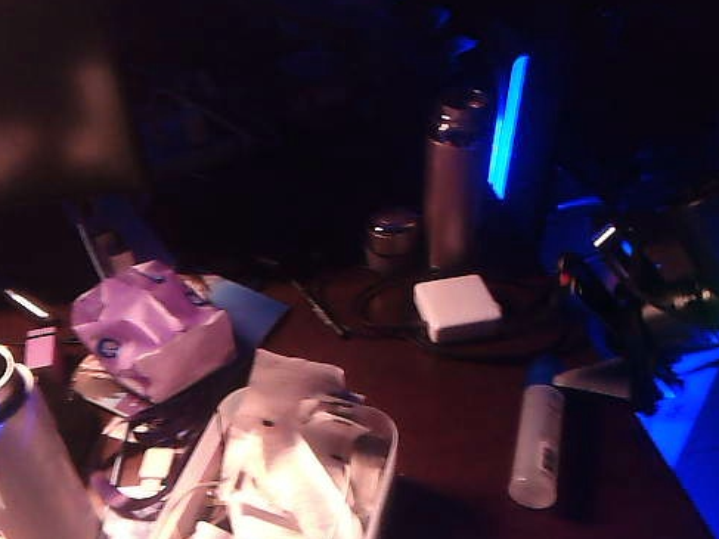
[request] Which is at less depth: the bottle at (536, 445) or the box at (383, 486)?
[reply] The box
